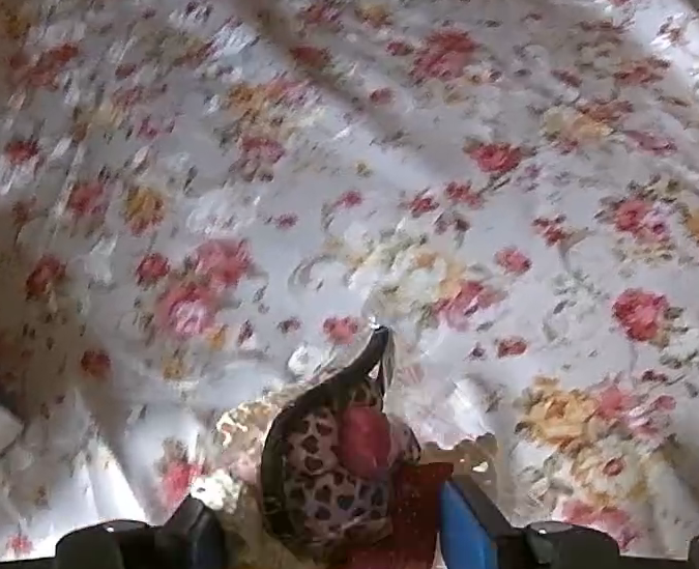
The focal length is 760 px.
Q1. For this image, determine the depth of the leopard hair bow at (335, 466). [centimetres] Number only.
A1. 13.0

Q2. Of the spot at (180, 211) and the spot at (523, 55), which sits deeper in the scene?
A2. spot at (523, 55)

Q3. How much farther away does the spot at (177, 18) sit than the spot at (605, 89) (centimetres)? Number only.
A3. 8.6

